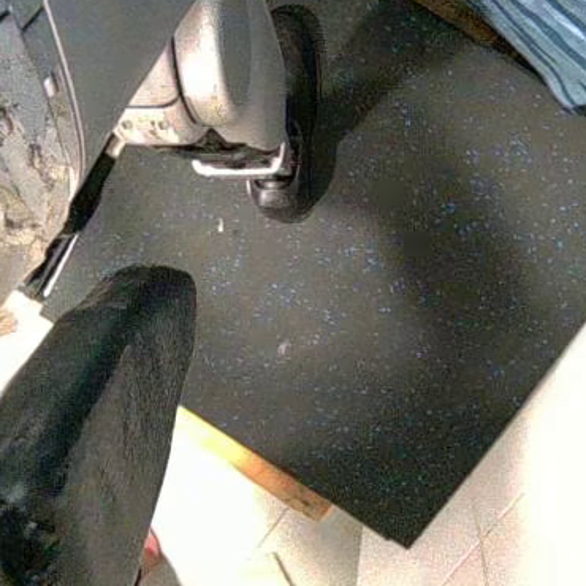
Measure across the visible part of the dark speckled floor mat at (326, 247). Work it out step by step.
Physical size ~ 47.4 cm
Opposite edges: (214, 426), (460, 35)
Size in the image = sqrt((460 - 214)**2 + (426 - 35)**2) = 462 px
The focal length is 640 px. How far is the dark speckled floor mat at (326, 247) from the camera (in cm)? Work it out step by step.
Distance = focal length * physical size / size in the image = 640 * 47.4 / 462 = 65.7 cm
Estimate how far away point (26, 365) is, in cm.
6.6
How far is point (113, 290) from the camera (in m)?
0.080
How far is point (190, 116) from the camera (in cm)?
27.9
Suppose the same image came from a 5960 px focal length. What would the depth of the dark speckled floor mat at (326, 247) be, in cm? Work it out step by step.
Distance = focal length * physical size / size in the image = 5960 * 47.4 / 462 = 611.5 cm
